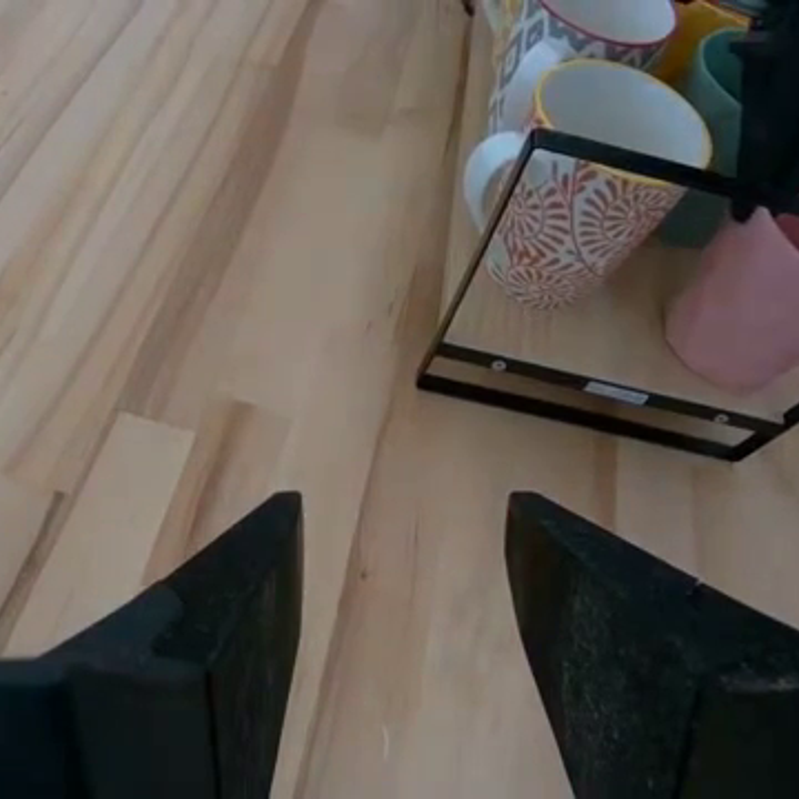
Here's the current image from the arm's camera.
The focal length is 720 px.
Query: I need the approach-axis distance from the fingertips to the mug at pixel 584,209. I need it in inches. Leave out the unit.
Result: 9.5
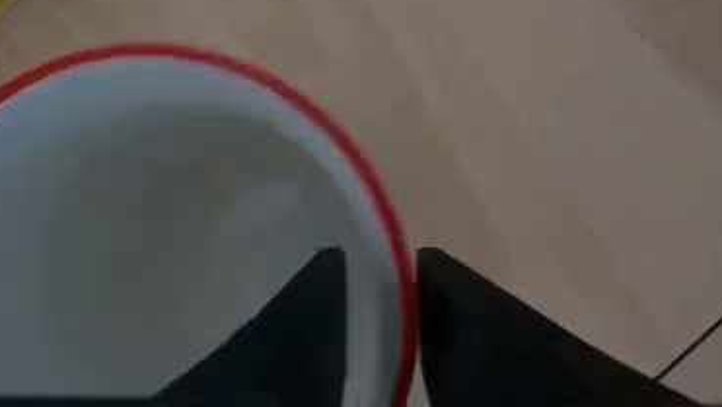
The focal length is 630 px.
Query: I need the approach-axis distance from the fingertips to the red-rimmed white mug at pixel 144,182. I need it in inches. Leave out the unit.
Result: 1.2
